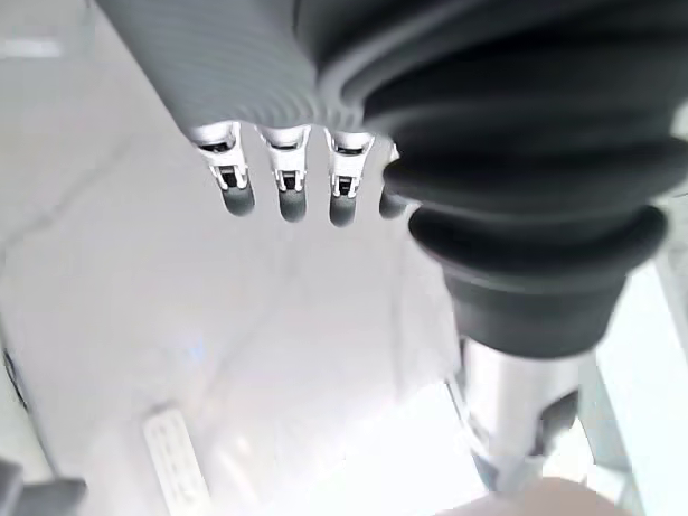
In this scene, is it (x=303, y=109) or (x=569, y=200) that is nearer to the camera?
(x=569, y=200)

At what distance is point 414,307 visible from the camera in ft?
3.339

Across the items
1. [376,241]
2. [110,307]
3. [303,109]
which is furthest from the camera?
[376,241]

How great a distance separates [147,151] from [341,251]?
0.487m

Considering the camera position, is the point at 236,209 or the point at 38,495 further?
the point at 38,495

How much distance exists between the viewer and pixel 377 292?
96.5 centimetres

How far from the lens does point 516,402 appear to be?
0.069 m

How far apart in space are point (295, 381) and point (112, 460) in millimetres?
365

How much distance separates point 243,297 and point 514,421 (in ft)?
2.497

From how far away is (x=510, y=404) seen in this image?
0.231ft

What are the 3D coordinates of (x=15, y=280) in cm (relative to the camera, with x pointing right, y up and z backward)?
(-55.6, -3.9, -59.3)

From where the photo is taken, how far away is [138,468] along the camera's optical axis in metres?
0.619

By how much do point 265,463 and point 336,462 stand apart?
0.582ft

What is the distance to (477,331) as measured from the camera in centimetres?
6.7

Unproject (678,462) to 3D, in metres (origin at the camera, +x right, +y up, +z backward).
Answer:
(1.108, -0.677, -1.065)

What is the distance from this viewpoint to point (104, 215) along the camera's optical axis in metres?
0.683

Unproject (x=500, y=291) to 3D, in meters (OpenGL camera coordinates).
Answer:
(0.027, -0.006, -0.060)

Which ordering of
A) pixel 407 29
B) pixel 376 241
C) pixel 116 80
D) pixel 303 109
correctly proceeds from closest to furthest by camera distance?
pixel 407 29, pixel 303 109, pixel 116 80, pixel 376 241

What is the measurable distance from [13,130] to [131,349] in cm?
44.4

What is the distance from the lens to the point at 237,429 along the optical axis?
2.362ft

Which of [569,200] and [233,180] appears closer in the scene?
[569,200]

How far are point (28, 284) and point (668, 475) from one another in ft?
5.987

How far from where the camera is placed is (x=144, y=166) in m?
0.739
